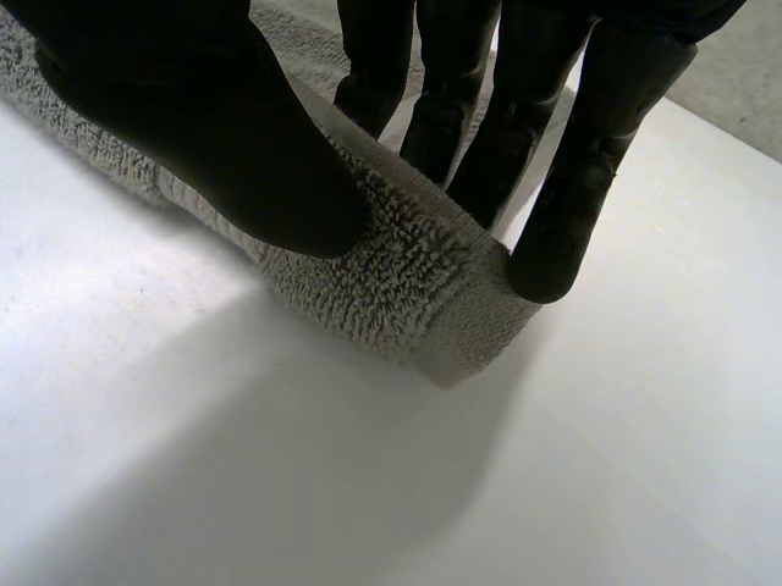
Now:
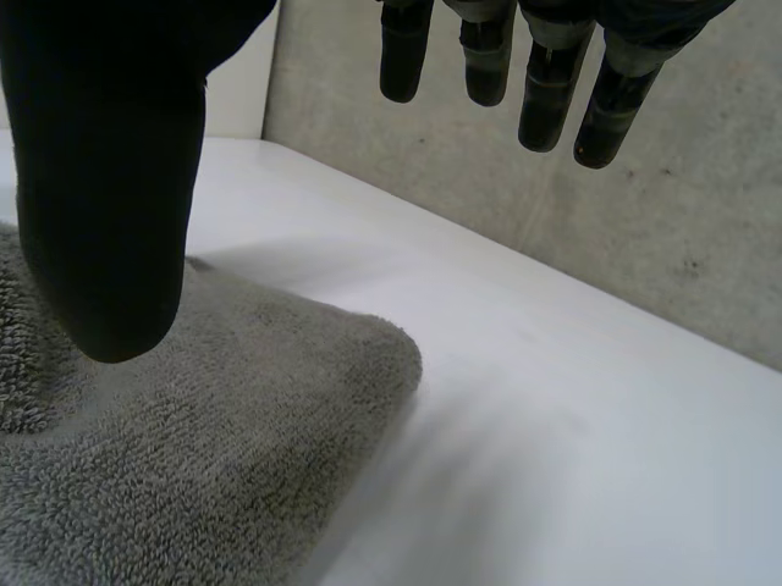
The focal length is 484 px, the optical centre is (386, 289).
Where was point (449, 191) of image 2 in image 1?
out of view
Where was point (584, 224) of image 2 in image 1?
out of view
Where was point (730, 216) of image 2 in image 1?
out of view
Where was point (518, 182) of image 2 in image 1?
out of view
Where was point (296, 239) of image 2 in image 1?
out of view
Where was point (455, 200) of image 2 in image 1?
out of view
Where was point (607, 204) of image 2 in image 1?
out of view
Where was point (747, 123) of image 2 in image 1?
out of view
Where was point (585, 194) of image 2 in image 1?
out of view
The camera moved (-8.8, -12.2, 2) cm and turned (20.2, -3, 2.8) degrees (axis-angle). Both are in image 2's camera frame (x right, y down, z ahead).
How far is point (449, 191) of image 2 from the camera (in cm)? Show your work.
Same point in image 1: out of view, so can't triangulate
Depth ≈ 75.6 cm
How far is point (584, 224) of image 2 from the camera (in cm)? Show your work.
Same point in image 1: out of view, so can't triangulate
Depth ≈ 64.7 cm
